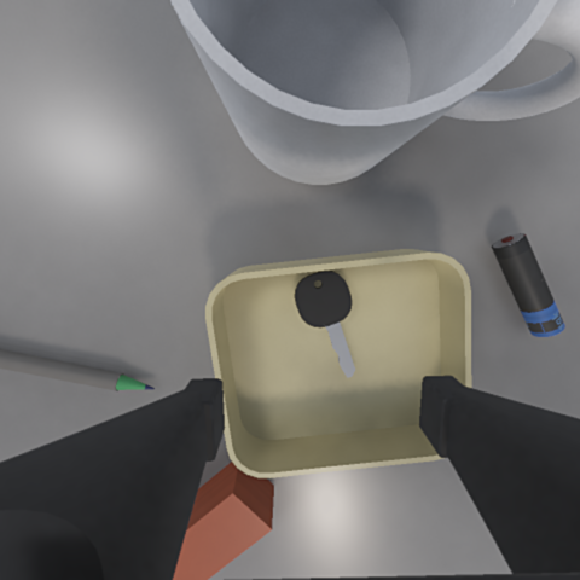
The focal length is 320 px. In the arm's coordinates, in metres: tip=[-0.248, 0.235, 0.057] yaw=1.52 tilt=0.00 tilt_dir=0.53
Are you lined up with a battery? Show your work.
Battery: pixel (528, 285)
Spot straight below the gripper: (309, 336)
Offset right in the picture: about 0.100 m
Offset up in the picture: about 0.026 m
Picture right, in the arm's axes = (cos(yaw), sin(yaw)) = (cos(1.52), sin(1.52)) = (0.051, 0.999)
Picture up, in the arm's axes = (-sin(yaw), cos(yaw)) = (-0.999, 0.051)
Move = offset right * picture right + offset up * picture up = 0.100 * (0.051, 0.999) + 0.026 * (-0.999, 0.051) = (-0.021, 0.101) m
Goal = tip + move = (-0.248, 0.235) + (-0.021, 0.101) = (-0.269, 0.336) m
Length of the move = sqrt((-0.021)^2 + 0.101^2) = 0.103 m
Lined up (within 0.02 m)? 0.103 >= 0.02, so no
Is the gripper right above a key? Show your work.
Key: pixel (326, 309)
Spot straight below the gripper: (309, 336)
Offset right in the picture: about 0.007 m
Offset up in the picture: about 0.014 m
Picture right, in the arm's axes = (cos(yaw), sin(yaw)) = (cos(1.52), sin(1.52)) = (0.051, 0.999)
Picture up, in the arm's axes = (-sin(yaw), cos(yaw)) = (-0.999, 0.051)
Move = offset right * picture right + offset up * picture up = 0.007 * (0.051, 0.999) + 0.014 * (-0.999, 0.051) = (-0.014, 0.008) m
Goal = tip + move = (-0.248, 0.235) + (-0.014, 0.008) = (-0.262, 0.243) m
Length of the move = sqrt((-0.014)^2 + 0.008^2) = 0.016 m
Lined up (within 0.02 m)? 0.016 < 0.02, so yes
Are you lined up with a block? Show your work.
Block: pixel (225, 522)
Spot straight below the gripper: (309, 336)
Offset right in the picture: about -0.042 m
Offset up in the picture: about -0.084 m
Picture right, in the arm's axes = (cos(yaw), sin(yaw)) = (cos(1.52), sin(1.52)) = (0.051, 0.999)
Picture up, in the arm's axes = (-sin(yaw), cos(yaw)) = (-0.999, 0.051)
Move = offset right * picture right + offset up * picture up = -0.042 * (0.051, 0.999) + (-0.084) * (-0.999, 0.051) = (0.082, -0.046) m
Goal = tip + move = (-0.248, 0.235) + (0.082, -0.046) = (-0.166, 0.189) m
Length of the move = sqrt(0.082^2 + (-0.046)^2) = 0.094 m
Lined up (within 0.02 m)? 0.094 >= 0.02, so no
